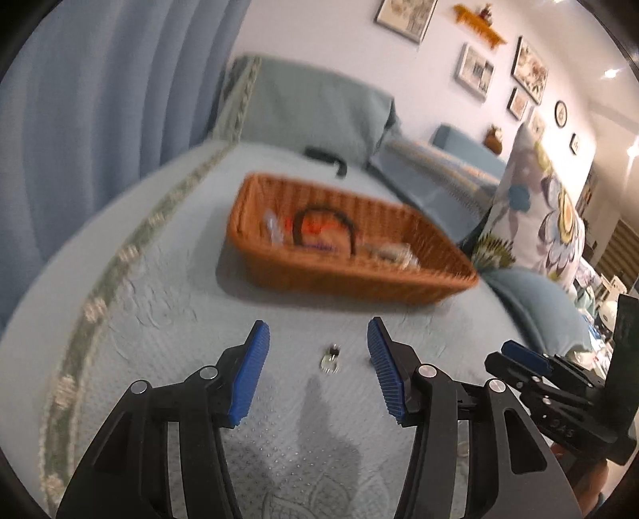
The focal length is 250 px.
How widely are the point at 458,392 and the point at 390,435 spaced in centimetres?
11.3

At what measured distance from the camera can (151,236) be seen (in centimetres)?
24.8

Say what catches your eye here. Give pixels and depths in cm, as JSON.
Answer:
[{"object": "small earring", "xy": [330, 356], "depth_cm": 19.2}, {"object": "bed cover", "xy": [160, 288], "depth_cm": 19.3}]

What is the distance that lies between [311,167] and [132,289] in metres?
0.703

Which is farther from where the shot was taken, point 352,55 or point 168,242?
point 352,55

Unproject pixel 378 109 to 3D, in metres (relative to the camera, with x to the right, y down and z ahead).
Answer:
(0.292, -0.758, 1.010)

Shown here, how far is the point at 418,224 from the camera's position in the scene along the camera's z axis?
378mm

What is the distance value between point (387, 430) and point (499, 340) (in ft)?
0.841

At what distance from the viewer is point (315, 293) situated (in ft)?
0.805

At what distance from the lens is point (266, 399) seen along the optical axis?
0.483ft

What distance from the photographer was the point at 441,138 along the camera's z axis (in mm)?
1205

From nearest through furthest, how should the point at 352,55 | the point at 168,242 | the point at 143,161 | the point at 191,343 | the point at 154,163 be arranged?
the point at 191,343, the point at 168,242, the point at 143,161, the point at 154,163, the point at 352,55

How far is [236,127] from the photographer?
907 millimetres

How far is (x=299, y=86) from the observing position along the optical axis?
2.923 feet

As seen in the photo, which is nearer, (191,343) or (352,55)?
(191,343)

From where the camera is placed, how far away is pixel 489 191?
1.707 feet

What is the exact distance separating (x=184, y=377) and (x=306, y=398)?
8.8 cm

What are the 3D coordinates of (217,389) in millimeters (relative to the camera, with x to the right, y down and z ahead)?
(-34, 41, 69)
